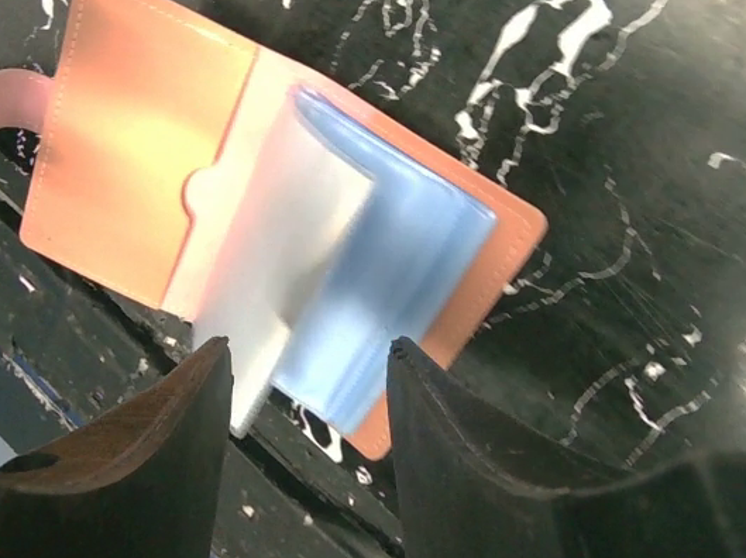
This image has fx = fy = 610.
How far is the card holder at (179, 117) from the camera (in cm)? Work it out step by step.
Real size ≈ 17.1 cm
Opposite edges: (35, 73), (447, 364)
Size in the image = √((447 − 35)² + (364 − 73)²) = 504 px
Distance = focal length × real size ÷ size in the image = 610 × 17.1 ÷ 504 = 20.7 cm
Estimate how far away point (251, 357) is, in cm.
18.8
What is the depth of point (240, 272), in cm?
19.9
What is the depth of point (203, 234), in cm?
21.3
